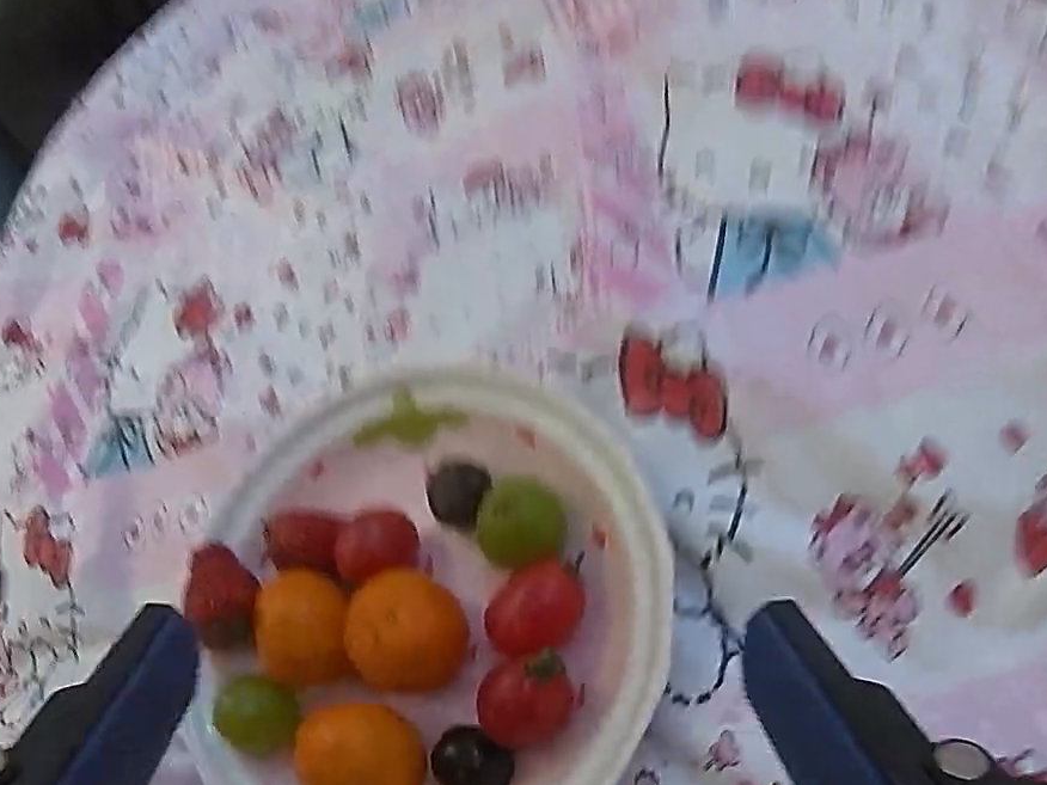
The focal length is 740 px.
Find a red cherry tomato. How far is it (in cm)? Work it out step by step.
Pixel: (375, 544)
Edge pixels: (334, 555), (416, 529)
Size in pixels = sqrt((416 - 334)**2 + (555 - 529)**2) = 86 px
Physical size ~ 3.2 cm
Depth = focal length * physical size / size in pixels = 740 * 3.2 / 86 = 27.5 cm
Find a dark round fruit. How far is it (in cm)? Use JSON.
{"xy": [469, 760], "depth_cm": 21.9}
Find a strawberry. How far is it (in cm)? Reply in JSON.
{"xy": [222, 587], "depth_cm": 27.2}
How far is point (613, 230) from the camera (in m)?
0.29
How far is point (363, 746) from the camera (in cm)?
21.6
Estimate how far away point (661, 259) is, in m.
0.27
